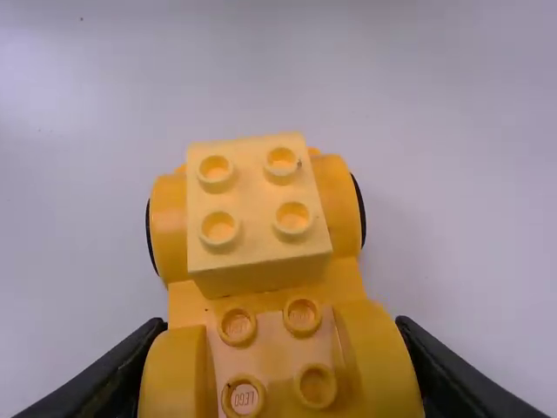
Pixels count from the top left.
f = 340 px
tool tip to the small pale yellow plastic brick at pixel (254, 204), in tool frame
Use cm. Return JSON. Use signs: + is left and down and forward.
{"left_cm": 0.7, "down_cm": -3.9, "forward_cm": 0.4}
